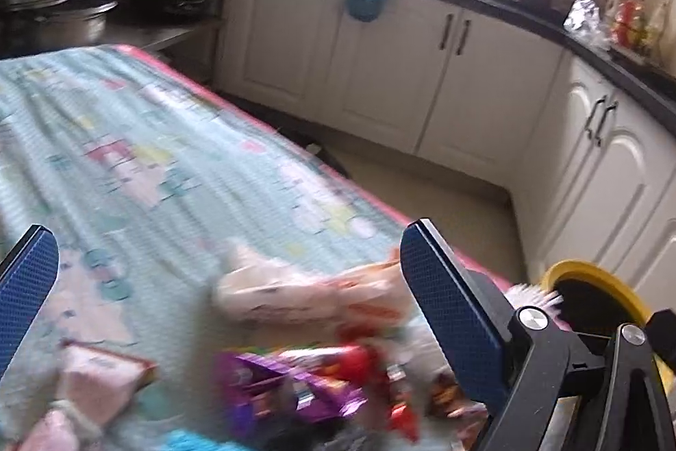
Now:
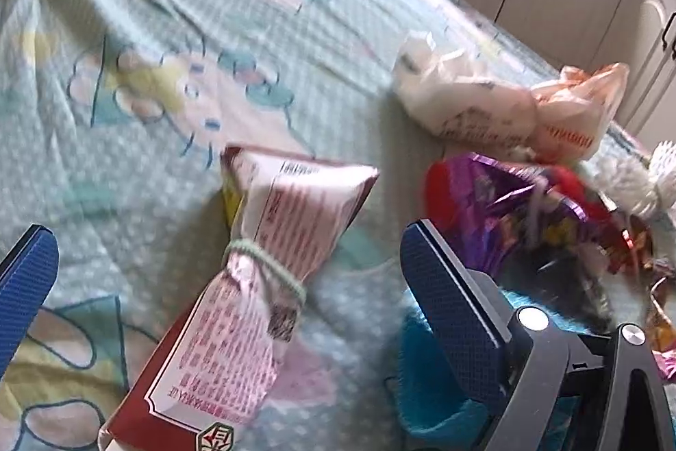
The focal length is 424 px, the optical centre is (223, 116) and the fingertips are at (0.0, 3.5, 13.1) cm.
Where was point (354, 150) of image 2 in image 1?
[170, 334]
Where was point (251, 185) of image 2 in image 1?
[66, 370]
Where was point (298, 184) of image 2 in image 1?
[95, 372]
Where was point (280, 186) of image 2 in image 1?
[84, 372]
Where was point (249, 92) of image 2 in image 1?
[100, 287]
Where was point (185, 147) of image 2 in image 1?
[48, 330]
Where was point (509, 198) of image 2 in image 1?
[262, 384]
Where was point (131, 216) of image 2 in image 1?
[11, 374]
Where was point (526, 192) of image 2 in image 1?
[277, 380]
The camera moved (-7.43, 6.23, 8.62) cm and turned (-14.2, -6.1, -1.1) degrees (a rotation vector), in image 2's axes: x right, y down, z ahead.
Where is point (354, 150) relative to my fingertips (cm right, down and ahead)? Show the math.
Same point in image 1: (170, 334)
Lens distortion: too large to triangulate
Depth: about 20.3 cm
Right of the camera: about 6.5 cm
Down from the camera: about 1.7 cm
From the fingertips = (right, down, depth) - fingertips = (6.5, 1.7, 20.3) - (0.0, 3.5, 13.1) = (6.5, -1.8, 7.2) cm
Between the fingers? no
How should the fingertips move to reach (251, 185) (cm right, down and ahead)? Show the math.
Same point in image 1: (66, 370)
Lens distortion: too large to triangulate
Depth: about 13.8 cm
Right of the camera = (x - centre x) * depth / focal length = (251 - 223) * 13.8 / 424 = 0.9 cm
Down from the camera = (y - centre y) * depth / focal length = (185 - 116) * 13.8 / 424 = 2.2 cm
From the fingertips = (right, down, depth) - fingertips = (0.9, 2.2, 13.8) - (0.0, 3.5, 13.1) = (0.9, -1.3, 0.7) cm
Between the fingers? maybe
